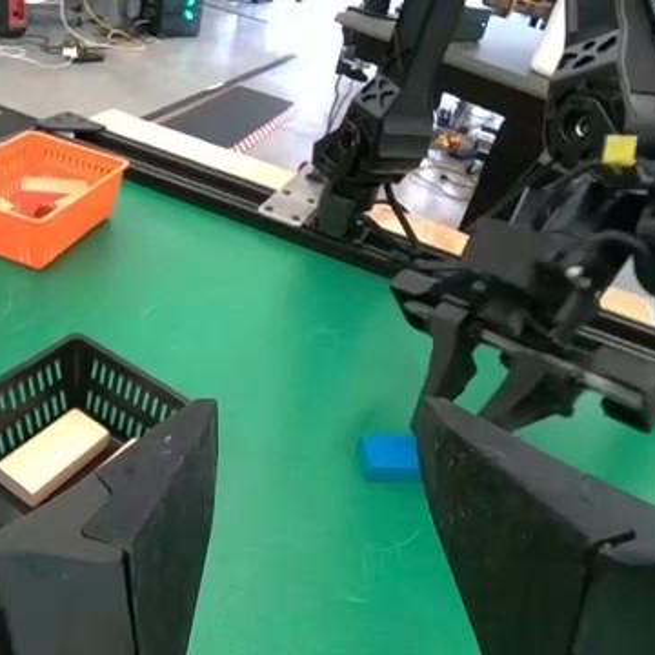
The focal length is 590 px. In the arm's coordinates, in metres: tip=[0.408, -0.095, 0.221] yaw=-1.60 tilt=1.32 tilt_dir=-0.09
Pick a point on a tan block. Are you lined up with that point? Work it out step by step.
Tan block: pixel (50, 455)
Going straight down, the gripper lands: below the image
Gap right in the image: about -0.092 m
Gap up in the image: about 0.156 m
Image right, in the arm's axes = (cos(yaw), sin(yaw)) = (cos(-1.60), sin(-1.60)) = (-0.029, -1.000)
Image up, in the arm's axes = (-sin(yaw), cos(yaw)) = (1.000, -0.029)
Move = gap right * image right + gap up * image up = -0.092 * (-0.029, -1.000) + 0.156 * (1.000, -0.029) = (0.159, 0.087) m
Target = tip + move = (0.408, -0.095) + (0.159, 0.087) = (0.567, -0.008) m
Distance to move = sqrt(0.159^2 + 0.087^2) = 0.181 m
Lined up (within 0.02 m)? 0.181 >= 0.02, so no
